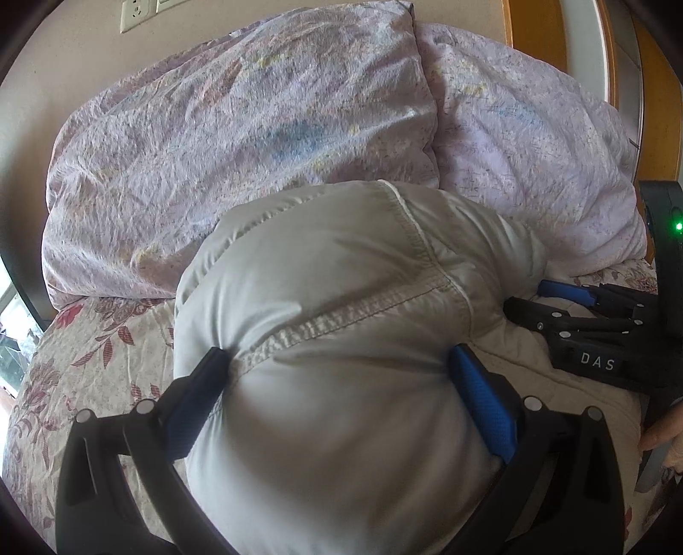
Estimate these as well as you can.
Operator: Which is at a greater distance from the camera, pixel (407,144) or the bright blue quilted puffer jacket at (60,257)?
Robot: no bright blue quilted puffer jacket in view
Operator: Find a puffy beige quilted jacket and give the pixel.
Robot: (342,308)
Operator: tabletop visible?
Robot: no
